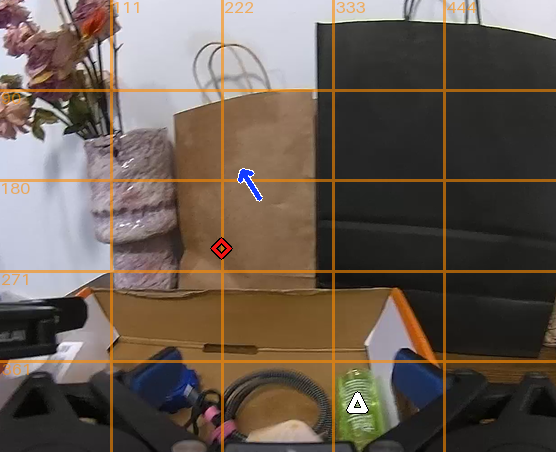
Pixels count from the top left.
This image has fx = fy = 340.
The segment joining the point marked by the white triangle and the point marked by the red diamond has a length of 26.8 centimeters.
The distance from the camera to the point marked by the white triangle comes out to 20.8 centimeters.
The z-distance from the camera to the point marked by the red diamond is 42.3 centimeters.
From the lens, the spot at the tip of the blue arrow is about 39.4 centimeters away.
